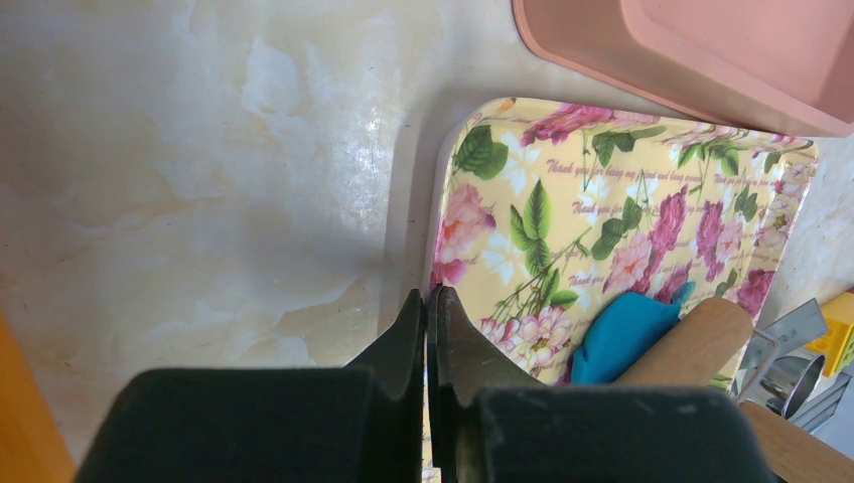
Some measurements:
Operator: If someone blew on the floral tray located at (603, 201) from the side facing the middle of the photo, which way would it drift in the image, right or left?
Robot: right
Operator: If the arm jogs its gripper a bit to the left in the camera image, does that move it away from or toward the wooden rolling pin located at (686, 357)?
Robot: away from
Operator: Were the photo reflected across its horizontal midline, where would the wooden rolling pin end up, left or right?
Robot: right
